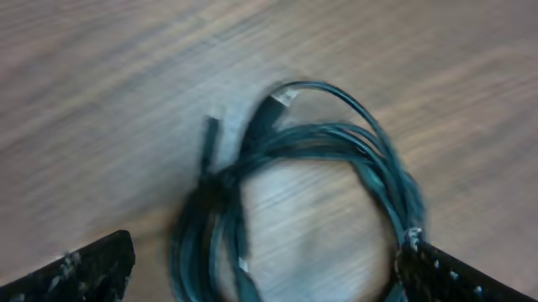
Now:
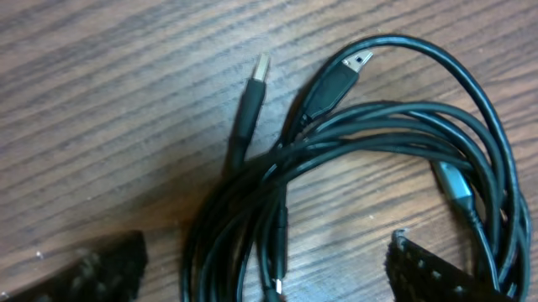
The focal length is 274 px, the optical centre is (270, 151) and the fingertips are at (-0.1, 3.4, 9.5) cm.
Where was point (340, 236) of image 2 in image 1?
[290, 227]
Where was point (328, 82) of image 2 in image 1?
[266, 113]
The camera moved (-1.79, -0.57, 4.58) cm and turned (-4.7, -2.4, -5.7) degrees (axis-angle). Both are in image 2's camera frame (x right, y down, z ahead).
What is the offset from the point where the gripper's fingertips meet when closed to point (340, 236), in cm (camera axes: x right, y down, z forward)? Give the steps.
Same point in image 1: (290, 227)
Lens distortion: small
Without the rotation = (290, 227) rotated by (4.7, 2.4, 5.7) degrees = (295, 206)
Disparity in x = 295 - 340 = -45 px
Pixels from centre = 295 - 270 = 25 px
Depth = (focal length · move right - pixels from centre · move ahead) / disparity = (274 · (-1.79) - 25 · 4.58) / (-45) = (-490.46 - 114.5) / (-45) = -604.96 / (-45) = 13.4 cm
Right of the camera = (x - centre x) · depth / focal length = (340 - 270) · 13.4 / 274 = 3.4 cm
Down from the camera = (y - centre y) · depth / focal length = (236 - 151) · 13.4 / 274 = 4.2 cm
From the fingertips = (right, down, depth) - fingertips = (3.4, 4.2, 13.4) - (-0.1, 3.4, 9.5) = (3.5, 0.8, 3.9) cm
Between the fingers? no
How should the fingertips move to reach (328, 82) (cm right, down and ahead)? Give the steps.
Same point in image 1: (266, 113)
Lens distortion: small
Without the rotation = (266, 113) rotated by (4.7, 2.4, 5.7) degrees = (282, 90)
Disparity in x = 282 - 328 = -46 px
Pixels from centre = 282 - 270 = 12 px
Depth = (focal length · move right - pixels from centre · move ahead) / disparity = (274 · (-1.79) - 12 · 4.58) / (-46) = (-490.46 - 54.96) / (-46) = -545.42 / (-46) = 11.9 cm
Right of the camera = (x - centre x) · depth / focal length = (328 - 270) · 11.9 / 274 = 2.5 cm
Down from the camera = (y - centre y) · depth / focal length = (82 - 151) · 11.9 / 274 = -3.0 cm
From the fingertips = (right, down, depth) - fingertips = (2.5, -3.0, 11.9) - (-0.1, 3.4, 9.5) = (2.6, -6.4, 2.4) cm
Between the fingers? no
